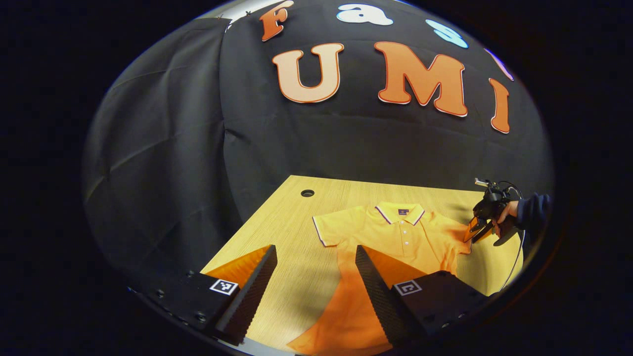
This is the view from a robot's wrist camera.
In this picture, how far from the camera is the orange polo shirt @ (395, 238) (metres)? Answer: 0.380
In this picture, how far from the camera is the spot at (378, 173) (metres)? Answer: 0.619
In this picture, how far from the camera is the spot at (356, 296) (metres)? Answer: 0.226
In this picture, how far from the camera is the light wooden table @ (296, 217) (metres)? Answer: 0.506
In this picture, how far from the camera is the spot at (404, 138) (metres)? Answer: 0.506
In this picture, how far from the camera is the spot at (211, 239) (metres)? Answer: 0.601
